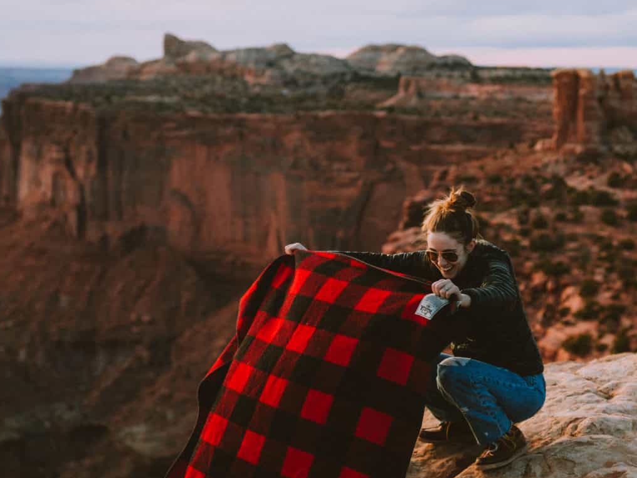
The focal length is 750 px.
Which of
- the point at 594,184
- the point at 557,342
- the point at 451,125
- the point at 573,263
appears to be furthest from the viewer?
the point at 451,125

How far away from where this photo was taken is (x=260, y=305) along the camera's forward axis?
498cm

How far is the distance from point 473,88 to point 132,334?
962 inches

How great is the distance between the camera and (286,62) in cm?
6841

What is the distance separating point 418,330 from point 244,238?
1308 inches

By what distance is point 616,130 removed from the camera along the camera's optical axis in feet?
85.8

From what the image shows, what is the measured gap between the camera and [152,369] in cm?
3232

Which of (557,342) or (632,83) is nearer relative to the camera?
(557,342)

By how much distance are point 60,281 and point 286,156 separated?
39.8 feet

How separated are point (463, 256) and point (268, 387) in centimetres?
132

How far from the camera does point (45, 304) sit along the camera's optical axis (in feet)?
118

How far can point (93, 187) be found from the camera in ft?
130

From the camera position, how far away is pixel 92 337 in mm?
34060

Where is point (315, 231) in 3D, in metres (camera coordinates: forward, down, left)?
(35.04, -0.34, 0.09)

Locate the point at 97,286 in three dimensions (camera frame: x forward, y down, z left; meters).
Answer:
(37.14, 2.21, 10.09)

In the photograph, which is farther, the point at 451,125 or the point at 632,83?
the point at 451,125

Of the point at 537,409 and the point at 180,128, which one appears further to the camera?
the point at 180,128

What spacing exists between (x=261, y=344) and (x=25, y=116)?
42.1 metres

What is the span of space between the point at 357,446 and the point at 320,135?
3108 cm

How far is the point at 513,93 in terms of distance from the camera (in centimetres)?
4224

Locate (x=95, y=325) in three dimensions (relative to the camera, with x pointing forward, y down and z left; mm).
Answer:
(34661, 3749, 9488)

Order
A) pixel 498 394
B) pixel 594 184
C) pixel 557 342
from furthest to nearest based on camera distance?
pixel 594 184 → pixel 557 342 → pixel 498 394

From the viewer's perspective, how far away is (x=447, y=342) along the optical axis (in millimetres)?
3919
